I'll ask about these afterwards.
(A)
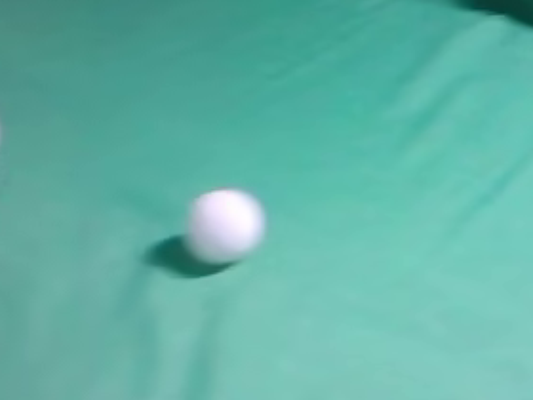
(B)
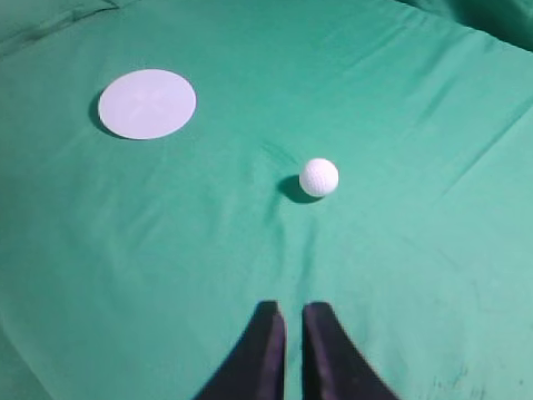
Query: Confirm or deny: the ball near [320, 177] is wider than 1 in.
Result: yes
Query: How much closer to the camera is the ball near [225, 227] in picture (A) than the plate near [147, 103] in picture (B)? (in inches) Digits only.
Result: 7.4
